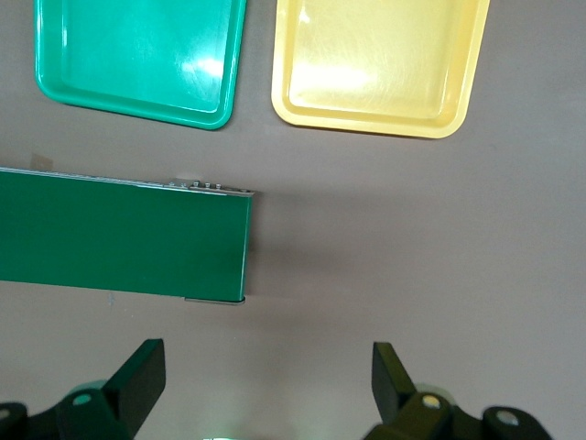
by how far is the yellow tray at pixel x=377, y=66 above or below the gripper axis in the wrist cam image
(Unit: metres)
up by 0.233
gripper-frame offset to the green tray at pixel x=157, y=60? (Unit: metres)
left by 0.170, up by 0.239, forward by 0.340
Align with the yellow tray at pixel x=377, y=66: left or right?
right
